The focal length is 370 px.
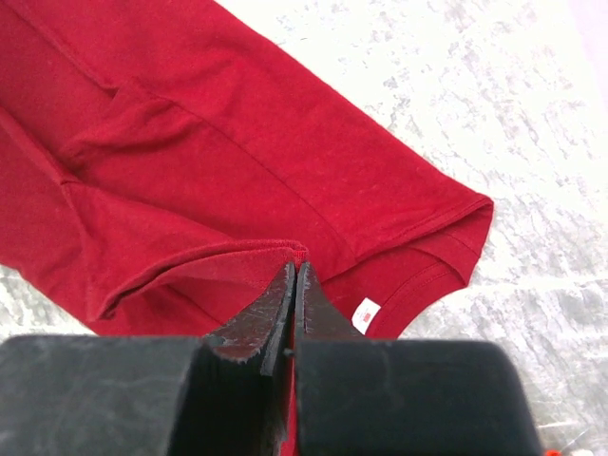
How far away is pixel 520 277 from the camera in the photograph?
0.291 meters

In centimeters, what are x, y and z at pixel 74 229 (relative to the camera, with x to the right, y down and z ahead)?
(-18.3, 0.3, 28.5)

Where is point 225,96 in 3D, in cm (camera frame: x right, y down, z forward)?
(-6.7, -10.1, 28.9)

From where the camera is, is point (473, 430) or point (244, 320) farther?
point (244, 320)

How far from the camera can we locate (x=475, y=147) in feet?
0.958

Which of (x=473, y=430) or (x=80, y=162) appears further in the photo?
(x=80, y=162)

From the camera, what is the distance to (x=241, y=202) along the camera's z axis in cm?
28.9

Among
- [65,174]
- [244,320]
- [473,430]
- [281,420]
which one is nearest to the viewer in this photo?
[473,430]

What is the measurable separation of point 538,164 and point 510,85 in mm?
66

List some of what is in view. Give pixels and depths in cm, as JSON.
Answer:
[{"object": "dark red shirt", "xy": [238, 124], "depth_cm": 28.9}]

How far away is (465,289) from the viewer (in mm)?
292

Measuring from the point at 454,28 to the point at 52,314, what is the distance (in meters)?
0.393

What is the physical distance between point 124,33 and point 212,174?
0.133 metres

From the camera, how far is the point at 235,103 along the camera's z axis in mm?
289

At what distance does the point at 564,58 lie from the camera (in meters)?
0.291

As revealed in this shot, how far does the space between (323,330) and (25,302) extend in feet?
1.047

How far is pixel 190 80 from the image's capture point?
0.290 metres

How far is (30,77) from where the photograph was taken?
0.295 m
